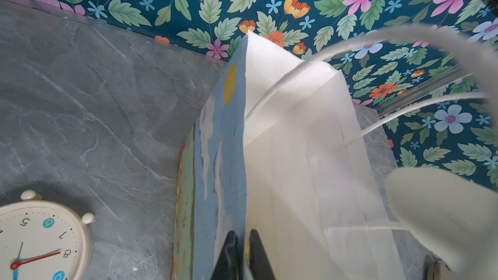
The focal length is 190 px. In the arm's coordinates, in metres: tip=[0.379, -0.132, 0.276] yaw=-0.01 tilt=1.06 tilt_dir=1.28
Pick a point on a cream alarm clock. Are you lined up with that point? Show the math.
Cream alarm clock: pixel (25, 249)
Where the gripper would land if it went straight down: (207, 245)
Gap right in the picture ≈ -0.155 m
Gap up in the picture ≈ 0.000 m
Picture right, in the arm's axes = (cos(yaw), sin(yaw)) = (cos(-0.01), sin(-0.01)) = (1.000, -0.010)
Picture up, in the arm's axes = (-sin(yaw), cos(yaw)) = (0.010, 1.000)
Move = gap right × picture right + gap up × picture up = -0.155 × (1.000, -0.010) + 0.000 × (0.010, 1.000) = (-0.155, 0.002) m
Target = tip + move = (0.379, -0.132) + (-0.155, 0.002) = (0.224, -0.130) m
Length of the move = √((-0.155)² + 0.002²) = 0.155 m
Lined up (within 0.02 m)? 0.155 ≥ 0.02, so no
